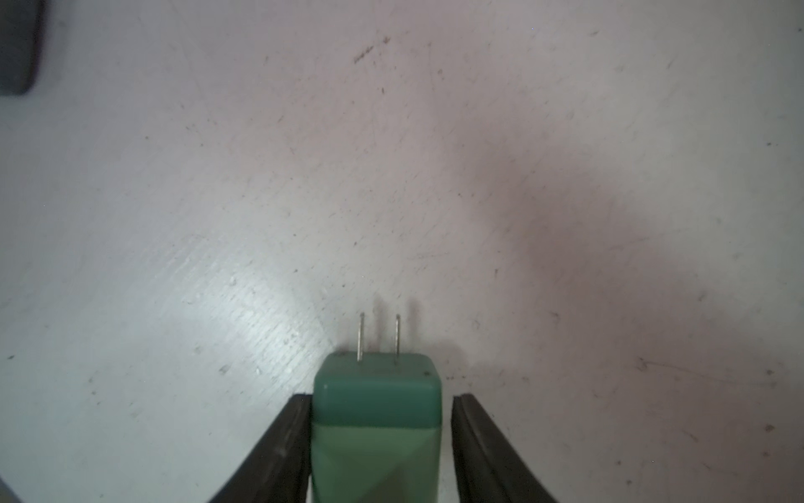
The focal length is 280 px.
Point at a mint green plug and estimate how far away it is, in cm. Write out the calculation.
Position in the image: (375, 435)
Endpoints: (311, 422), (441, 422)
Size in pixels = 441 - 311 = 130 px
Physical size ≈ 3.7 cm
Depth = focal length × physical size / size in pixels = 280 × 3.7 / 130 = 8.0 cm
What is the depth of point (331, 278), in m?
0.110
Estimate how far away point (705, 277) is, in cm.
11.5
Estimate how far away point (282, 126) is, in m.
0.113
